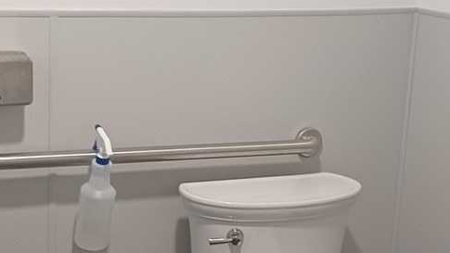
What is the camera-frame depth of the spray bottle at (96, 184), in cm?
244.3
